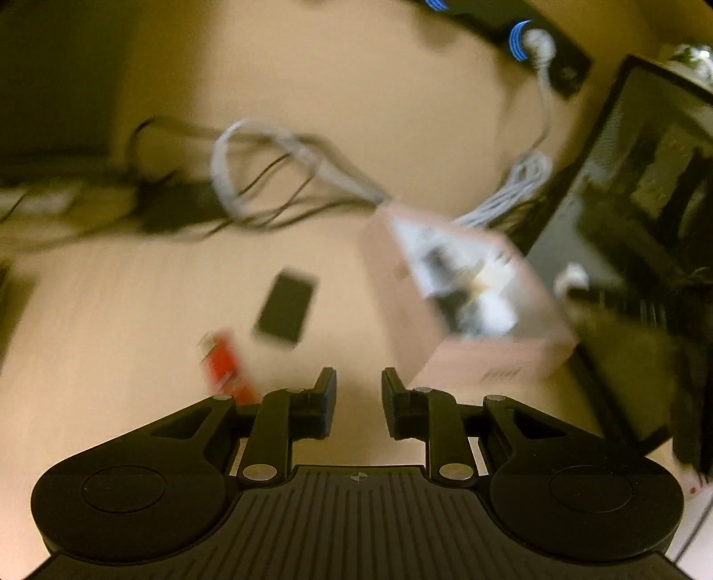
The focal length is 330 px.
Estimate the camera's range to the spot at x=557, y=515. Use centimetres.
4.1 cm.
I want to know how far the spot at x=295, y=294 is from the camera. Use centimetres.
30.4 cm.
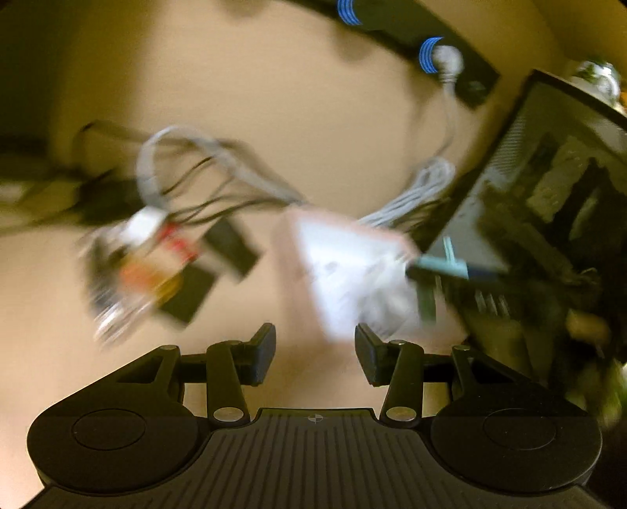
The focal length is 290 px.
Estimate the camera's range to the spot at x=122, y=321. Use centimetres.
22.3 cm.
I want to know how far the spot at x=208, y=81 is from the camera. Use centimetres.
28.9 cm.
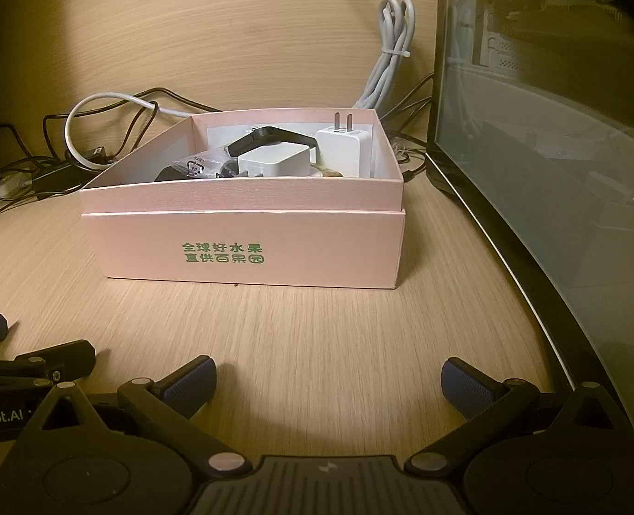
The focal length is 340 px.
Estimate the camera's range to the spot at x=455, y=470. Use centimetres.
5.2 cm.
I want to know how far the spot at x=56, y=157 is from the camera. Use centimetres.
42.0 cm.
